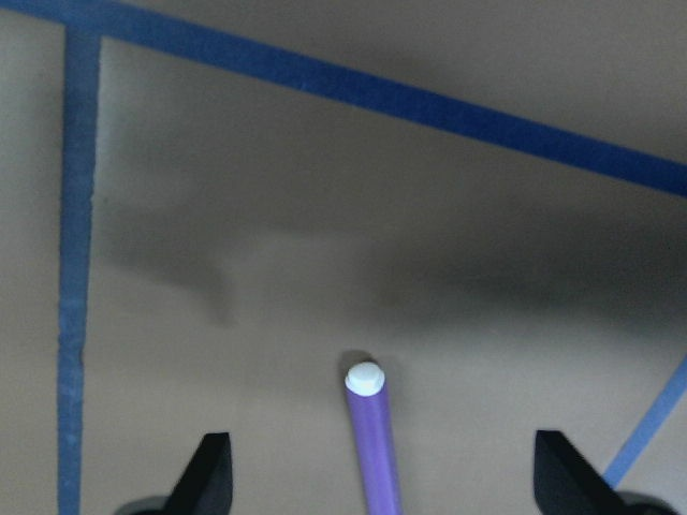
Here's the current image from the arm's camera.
How far away from the fingertips is the purple pen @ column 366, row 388, in inches? Round it. Answer in JSON.
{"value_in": 1}
